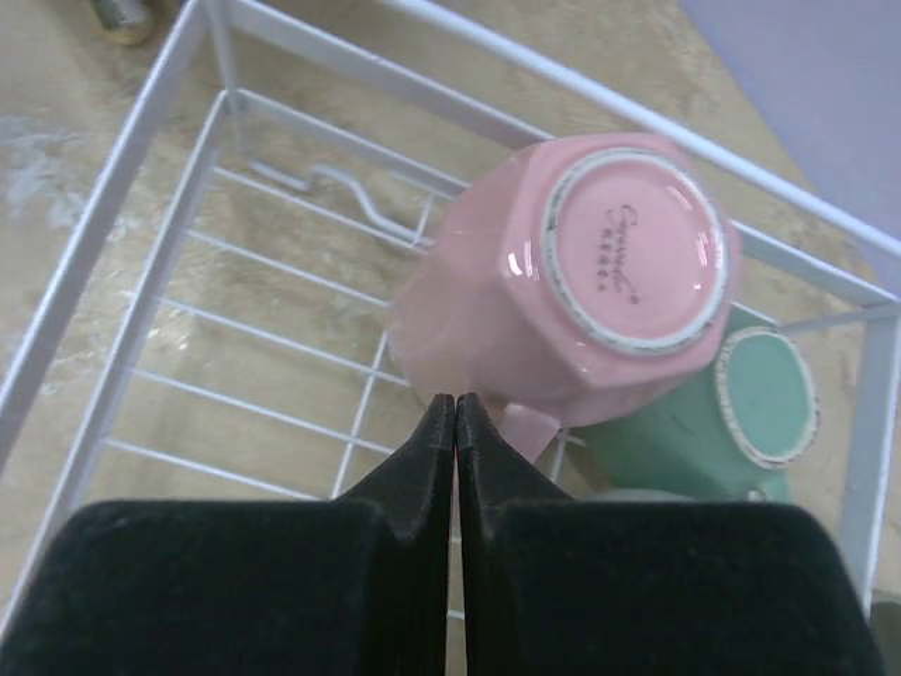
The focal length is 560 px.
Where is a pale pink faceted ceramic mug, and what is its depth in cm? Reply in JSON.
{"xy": [568, 296], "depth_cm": 11.7}
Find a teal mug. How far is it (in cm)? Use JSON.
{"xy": [721, 437], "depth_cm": 18.5}
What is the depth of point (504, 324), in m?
0.122
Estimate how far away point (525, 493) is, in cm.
8.2
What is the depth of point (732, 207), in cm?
32.8
